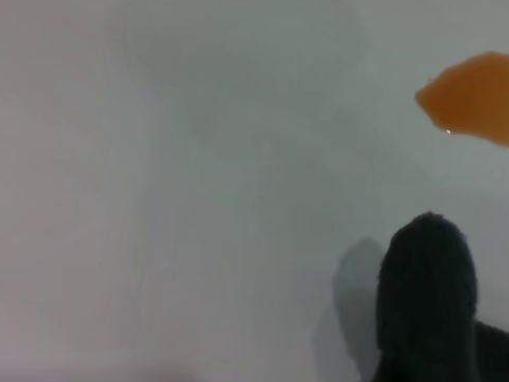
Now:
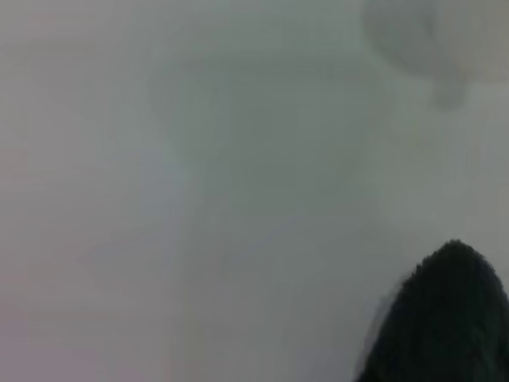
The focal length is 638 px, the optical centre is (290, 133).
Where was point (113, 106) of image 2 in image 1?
out of view
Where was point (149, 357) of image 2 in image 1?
[172, 4]
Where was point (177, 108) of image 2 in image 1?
out of view
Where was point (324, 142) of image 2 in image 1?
out of view
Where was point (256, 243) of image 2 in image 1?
out of view
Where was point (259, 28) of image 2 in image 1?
out of view
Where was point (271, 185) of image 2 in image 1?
out of view
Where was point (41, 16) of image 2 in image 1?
out of view
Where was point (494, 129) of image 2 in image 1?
out of view
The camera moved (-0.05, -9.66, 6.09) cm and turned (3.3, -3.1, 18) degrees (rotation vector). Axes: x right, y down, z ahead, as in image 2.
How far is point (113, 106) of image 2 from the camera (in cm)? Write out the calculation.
Match in image 1: out of view, so can't triangulate
Depth by eye: about 27.1 cm
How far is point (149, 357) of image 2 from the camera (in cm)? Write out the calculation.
Match in image 1: (172, 4)
Lens distortion: small
Without the rotation = (172, 4) rotated by (-3.3, 3.1, -18) degrees = (180, 79)
Disparity in y = 79 - 357 = -278 px
Pixels from centre = 79 - 133 = -54 px
Depth = (focal length * move down - pixels from centre * move ahead) / disparity = (638 * (-9.66) - (-54) * 6.09) / (-278) = (-6163.08 - (-328.86)) / (-278) = -5834.22 / (-278) = 21.0 cm
